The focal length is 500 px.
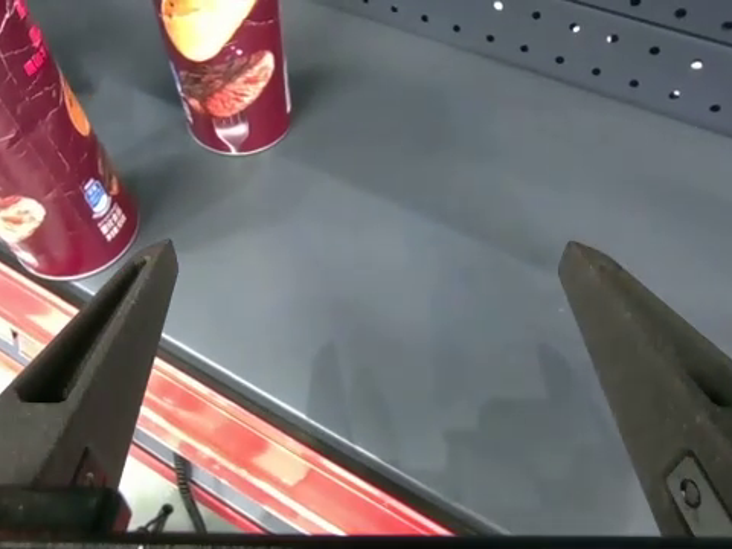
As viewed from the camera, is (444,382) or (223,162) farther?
(223,162)

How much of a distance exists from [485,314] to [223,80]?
0.177 metres

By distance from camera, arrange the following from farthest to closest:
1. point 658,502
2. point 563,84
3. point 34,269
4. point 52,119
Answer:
point 563,84 → point 34,269 → point 52,119 → point 658,502

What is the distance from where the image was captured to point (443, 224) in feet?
0.895

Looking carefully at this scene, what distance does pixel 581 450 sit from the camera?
0.207 metres

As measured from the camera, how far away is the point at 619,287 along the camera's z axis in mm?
104

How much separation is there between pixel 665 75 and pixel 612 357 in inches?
11.17

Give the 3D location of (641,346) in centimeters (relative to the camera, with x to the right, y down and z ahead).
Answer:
(4.9, 1.3, 9.3)

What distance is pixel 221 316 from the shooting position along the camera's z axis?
0.235 m

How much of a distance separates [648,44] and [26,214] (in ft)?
1.129

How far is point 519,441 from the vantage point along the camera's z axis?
208 millimetres

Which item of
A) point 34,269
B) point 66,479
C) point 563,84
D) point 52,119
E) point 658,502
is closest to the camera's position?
point 66,479

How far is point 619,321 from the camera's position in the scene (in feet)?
0.329

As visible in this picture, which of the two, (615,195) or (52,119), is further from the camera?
(615,195)

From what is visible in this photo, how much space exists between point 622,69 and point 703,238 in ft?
0.390

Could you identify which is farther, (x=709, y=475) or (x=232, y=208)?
(x=232, y=208)

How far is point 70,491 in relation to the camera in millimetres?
63

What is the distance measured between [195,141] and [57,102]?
0.122 m

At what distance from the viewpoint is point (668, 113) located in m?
0.331

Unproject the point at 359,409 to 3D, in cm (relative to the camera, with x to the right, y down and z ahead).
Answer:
(-0.3, 5.7, 21.3)

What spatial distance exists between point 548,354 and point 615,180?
0.127 meters

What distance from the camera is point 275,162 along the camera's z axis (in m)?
0.291

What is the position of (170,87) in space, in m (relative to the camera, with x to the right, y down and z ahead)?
(-0.129, -0.123, 0.323)
